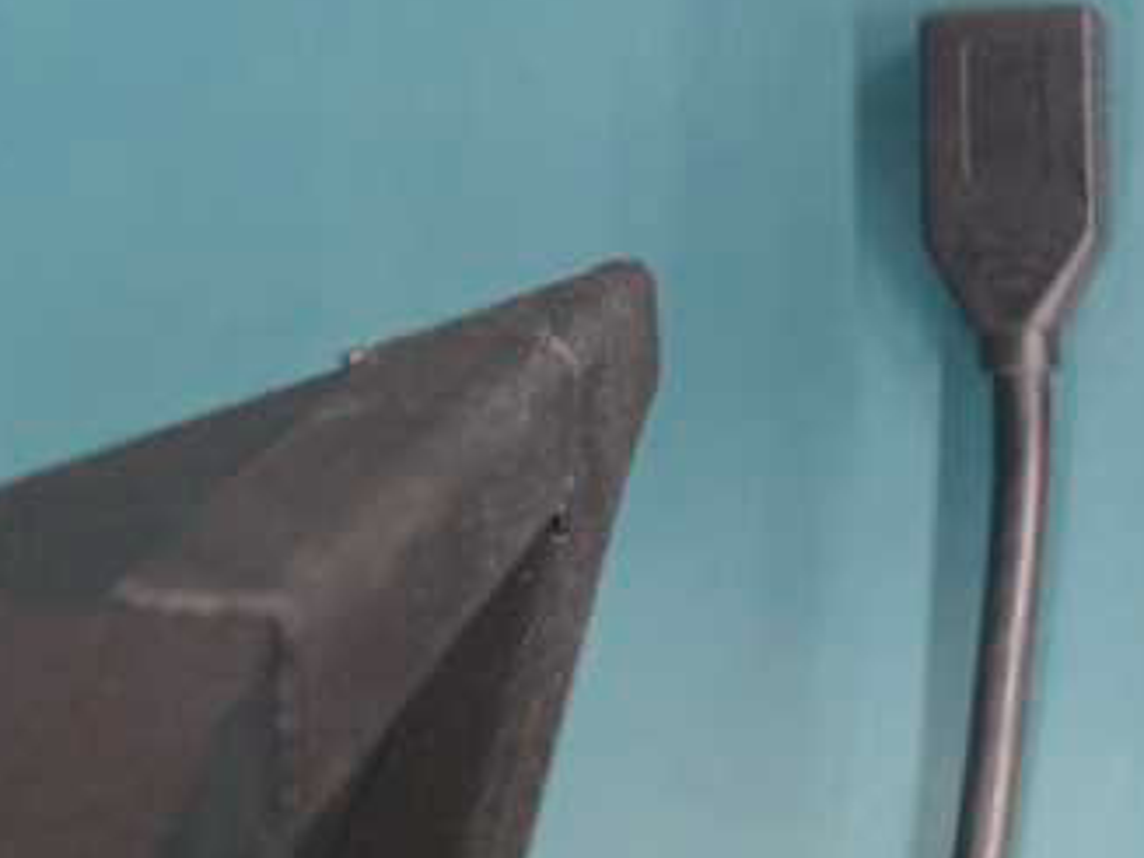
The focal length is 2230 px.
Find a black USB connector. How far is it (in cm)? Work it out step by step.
Location: (1016, 75)
Opposite edges: (1014, 8), (1014, 793)
Size in the image = 793 − 8 = 785 px
Actual size ≈ 7.5 cm
Distance from the camera = focal length × actual size / size in the image = 2230 × 7.5 / 785 = 21.3 cm
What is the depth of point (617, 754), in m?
0.22
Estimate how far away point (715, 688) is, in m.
0.22
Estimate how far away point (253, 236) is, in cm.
22.5
